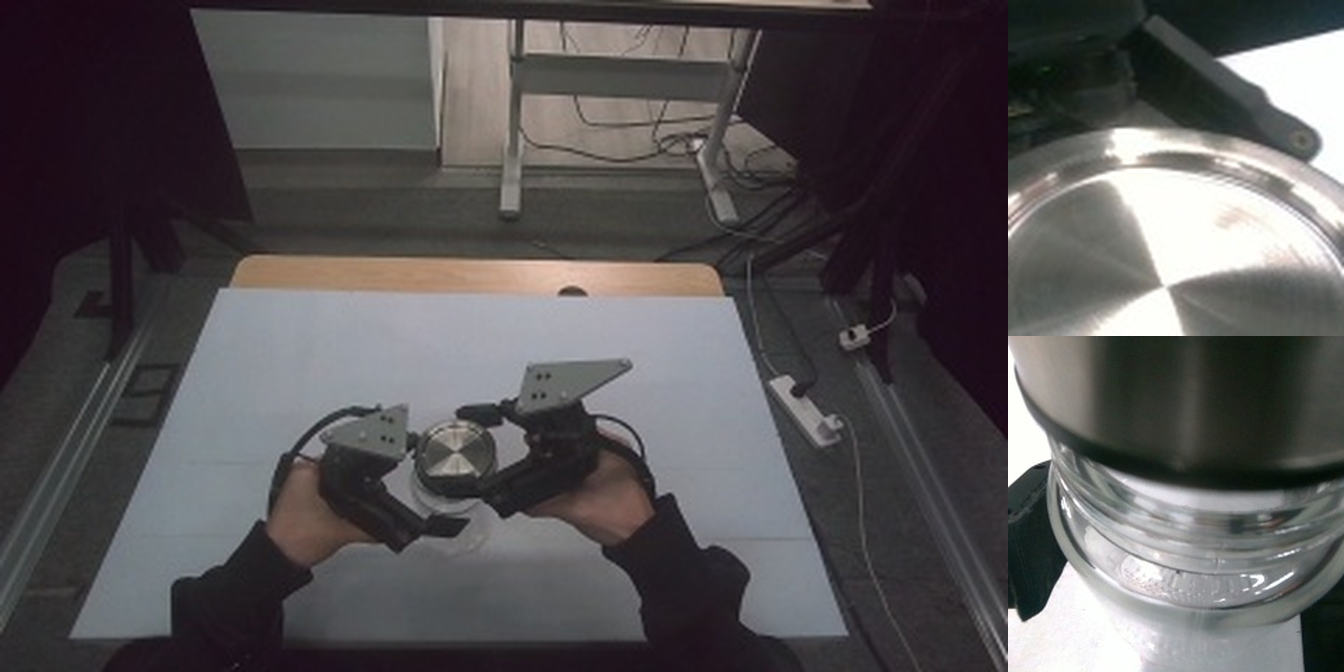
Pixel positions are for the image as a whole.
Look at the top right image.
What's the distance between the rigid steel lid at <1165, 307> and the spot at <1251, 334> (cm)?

1.1 centimetres

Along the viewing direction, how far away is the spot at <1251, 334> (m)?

0.083 metres

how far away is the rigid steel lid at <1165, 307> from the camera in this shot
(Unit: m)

0.085 metres

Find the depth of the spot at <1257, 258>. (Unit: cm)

9.1 centimetres

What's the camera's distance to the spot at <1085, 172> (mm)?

96 millimetres

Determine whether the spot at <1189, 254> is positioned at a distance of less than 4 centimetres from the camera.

no

